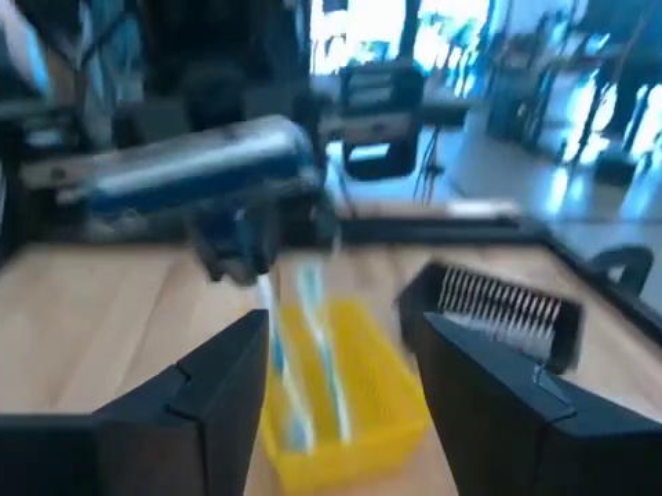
Roughly how far is the spot at x=149, y=115 from the yellow basket near x=341, y=393 in the actual scene? (Unit: millimetres) Return JSON.
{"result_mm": 247}
Which of the spot at x=253, y=408 or the yellow basket near x=341, y=393 is the shorter distance from the camera? Return JSON.
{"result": "spot at x=253, y=408"}
So is the spot at x=58, y=349 further from the camera than 300 mm, would you say? Return JSON.
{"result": true}
Along the viewing direction, how far away is the spot at x=149, y=115? (Unit: millimetres) Return JSON.
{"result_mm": 173}
What's the depth to the spot at x=453, y=401? (Unit: millimetres) Return JSON.
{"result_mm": 87}
